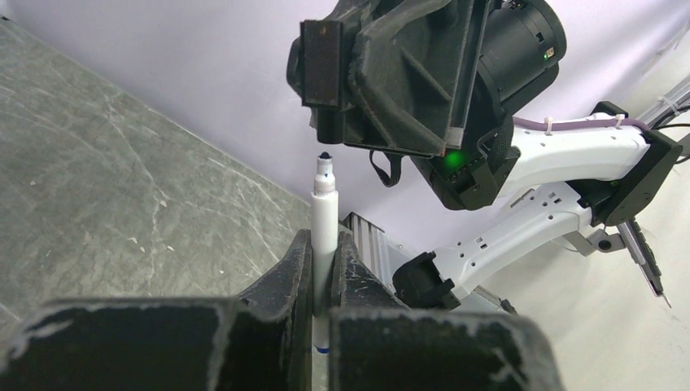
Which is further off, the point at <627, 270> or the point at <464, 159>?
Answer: the point at <627, 270>
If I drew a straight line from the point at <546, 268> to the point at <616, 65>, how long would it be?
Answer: 665 mm
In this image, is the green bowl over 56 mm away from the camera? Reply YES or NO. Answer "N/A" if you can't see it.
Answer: N/A
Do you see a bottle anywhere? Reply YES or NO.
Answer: NO
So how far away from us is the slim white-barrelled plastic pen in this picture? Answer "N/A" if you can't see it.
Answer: 112 mm
